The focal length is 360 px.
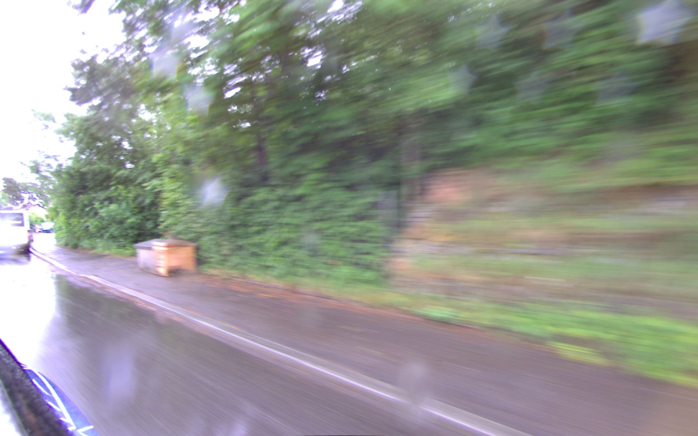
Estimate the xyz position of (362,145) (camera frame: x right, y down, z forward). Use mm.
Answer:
(365, -1323, 6976)

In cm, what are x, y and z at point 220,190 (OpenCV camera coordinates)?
(-312, -64, 917)

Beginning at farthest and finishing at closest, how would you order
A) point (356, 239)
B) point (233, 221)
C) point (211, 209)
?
point (211, 209)
point (233, 221)
point (356, 239)

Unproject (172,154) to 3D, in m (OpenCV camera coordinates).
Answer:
(-6.73, -2.39, 14.27)

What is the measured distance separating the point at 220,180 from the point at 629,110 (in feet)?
28.4

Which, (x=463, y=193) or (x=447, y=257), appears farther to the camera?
(x=463, y=193)

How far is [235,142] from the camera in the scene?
923 cm

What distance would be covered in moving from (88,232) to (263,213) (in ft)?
44.9

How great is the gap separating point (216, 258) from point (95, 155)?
9781mm

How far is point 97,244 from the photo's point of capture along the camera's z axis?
50.5 feet

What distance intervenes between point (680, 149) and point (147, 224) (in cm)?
1604

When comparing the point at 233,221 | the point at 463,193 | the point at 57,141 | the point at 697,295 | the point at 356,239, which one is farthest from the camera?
the point at 57,141

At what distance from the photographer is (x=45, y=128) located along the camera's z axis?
16.1m

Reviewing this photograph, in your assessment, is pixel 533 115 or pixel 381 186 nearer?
pixel 533 115

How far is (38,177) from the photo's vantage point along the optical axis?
1565 centimetres

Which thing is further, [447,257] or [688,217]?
[447,257]

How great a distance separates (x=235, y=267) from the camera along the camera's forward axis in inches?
348

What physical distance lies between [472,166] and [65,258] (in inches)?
584

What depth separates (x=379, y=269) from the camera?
7150mm

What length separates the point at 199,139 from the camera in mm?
10142

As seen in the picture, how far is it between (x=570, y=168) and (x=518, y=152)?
82cm

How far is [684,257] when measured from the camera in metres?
3.45

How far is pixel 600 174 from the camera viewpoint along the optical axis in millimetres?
4189
